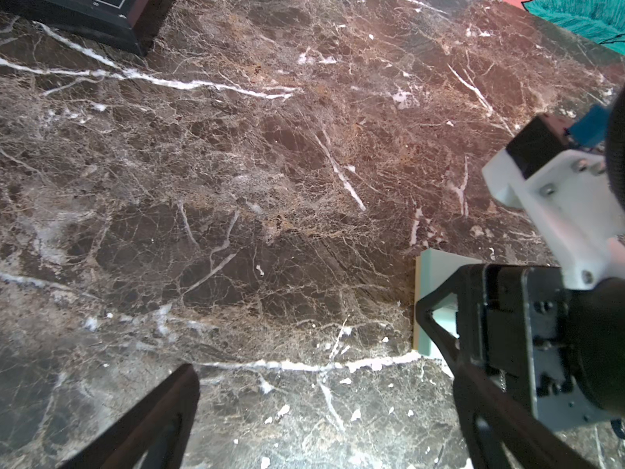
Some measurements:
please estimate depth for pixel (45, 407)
I'd estimate 171 mm.
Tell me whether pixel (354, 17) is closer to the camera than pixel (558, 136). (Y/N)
N
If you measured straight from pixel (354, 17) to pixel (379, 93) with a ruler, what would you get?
About 106 mm apart.
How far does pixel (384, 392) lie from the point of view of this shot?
Looks like 209 mm.
